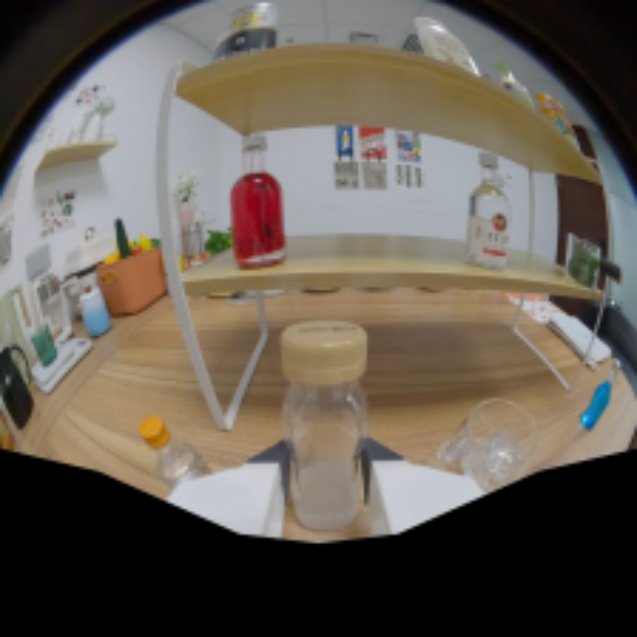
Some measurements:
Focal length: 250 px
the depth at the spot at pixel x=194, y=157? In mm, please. 1248 mm.
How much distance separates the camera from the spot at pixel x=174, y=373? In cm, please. 31.3 cm.
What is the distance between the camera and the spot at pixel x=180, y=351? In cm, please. 36.7 cm.
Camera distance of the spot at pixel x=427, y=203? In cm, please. 171.8 cm.
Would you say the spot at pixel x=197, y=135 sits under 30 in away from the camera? No.
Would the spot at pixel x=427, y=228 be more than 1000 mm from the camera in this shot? Yes.
